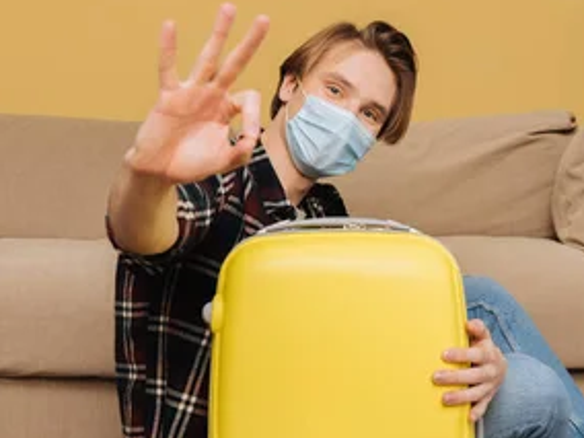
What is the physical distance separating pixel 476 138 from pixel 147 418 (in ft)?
4.27

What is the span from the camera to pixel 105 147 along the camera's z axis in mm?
2331

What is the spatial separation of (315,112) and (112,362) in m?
0.71

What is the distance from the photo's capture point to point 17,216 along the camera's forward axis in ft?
7.45

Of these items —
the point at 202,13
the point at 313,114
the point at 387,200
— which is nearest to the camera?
the point at 313,114

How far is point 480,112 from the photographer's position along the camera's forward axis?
107 inches

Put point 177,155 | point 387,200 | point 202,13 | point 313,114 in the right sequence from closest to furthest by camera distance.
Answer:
point 177,155, point 313,114, point 387,200, point 202,13

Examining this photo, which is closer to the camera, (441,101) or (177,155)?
(177,155)

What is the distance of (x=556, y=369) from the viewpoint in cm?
139

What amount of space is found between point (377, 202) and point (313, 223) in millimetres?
1101

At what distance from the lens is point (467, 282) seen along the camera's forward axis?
4.73 feet

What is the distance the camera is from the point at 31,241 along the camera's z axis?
2.13 meters

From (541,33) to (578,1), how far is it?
0.14 m

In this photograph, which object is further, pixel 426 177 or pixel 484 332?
pixel 426 177

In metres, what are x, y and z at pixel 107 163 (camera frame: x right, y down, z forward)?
(-0.45, -0.14, 2.31)

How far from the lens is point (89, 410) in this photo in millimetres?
1753

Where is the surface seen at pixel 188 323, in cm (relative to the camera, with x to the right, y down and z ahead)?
(-13, 13, 120)

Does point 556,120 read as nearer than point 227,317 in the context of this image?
No

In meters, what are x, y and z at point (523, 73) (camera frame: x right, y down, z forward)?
(0.66, -0.42, 2.70)

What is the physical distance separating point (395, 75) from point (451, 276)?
402 mm

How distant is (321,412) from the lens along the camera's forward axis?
40.5 inches

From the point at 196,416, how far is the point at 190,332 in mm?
108

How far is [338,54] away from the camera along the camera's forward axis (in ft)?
4.31
